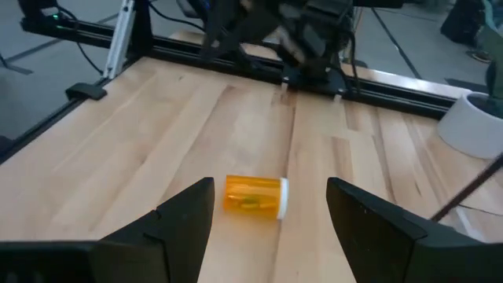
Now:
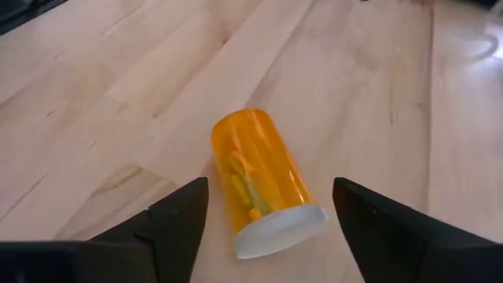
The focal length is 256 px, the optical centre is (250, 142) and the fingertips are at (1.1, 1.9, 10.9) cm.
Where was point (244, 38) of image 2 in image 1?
[156, 157]
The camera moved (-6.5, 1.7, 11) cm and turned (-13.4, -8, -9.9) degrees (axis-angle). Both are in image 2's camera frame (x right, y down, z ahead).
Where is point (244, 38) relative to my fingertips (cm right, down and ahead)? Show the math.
In image 1: (156, 157)
Lens distortion: small
Corrected for the turn = (156, 157) rotated by (13.4, 8, 9.9) degrees = (197, 84)
Parallax in x = 197 - 244 = -47 px
Pixels from centre = 197 - 250 = -53 px
Depth = (focal length * move right - pixels from centre * move ahead) / parallax = (256 * (-6.5) - (-53) * 11) / (-47) = (-1664 - (-583)) / (-47) = -1081 / (-47) = 23.0 cm
Right of the camera = (x - centre x) * depth / focal length = (244 - 250) * 23.0 / 256 = -0.5 cm
Down from the camera = (y - centre y) * depth / focal length = (38 - 142) * 23.0 / 256 = -9.3 cm
From the fingertips = (right, down, depth) - fingertips = (-0.5, -9.3, 23.0) - (1.1, 1.9, 10.9) = (-1.6, -11.2, 12.1) cm
Between the fingers? no
